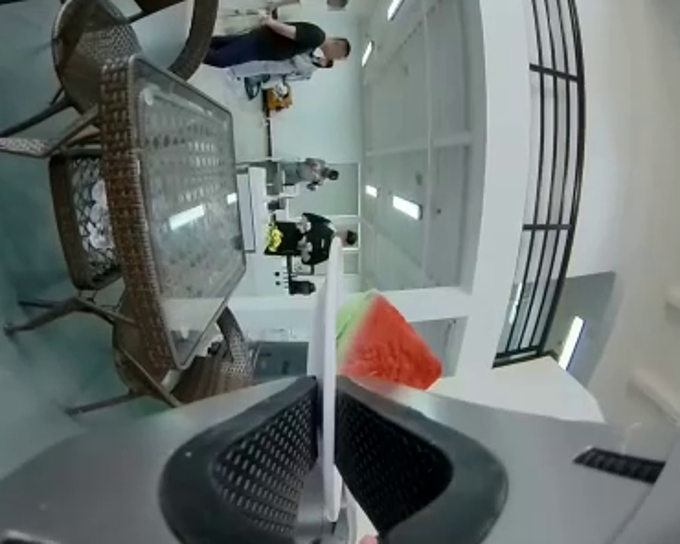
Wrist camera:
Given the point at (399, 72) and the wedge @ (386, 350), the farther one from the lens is the point at (399, 72).
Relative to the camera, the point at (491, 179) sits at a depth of 1.89 meters.
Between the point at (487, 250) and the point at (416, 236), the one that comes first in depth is the point at (487, 250).
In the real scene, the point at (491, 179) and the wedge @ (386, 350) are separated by 2.21 meters, point to point.
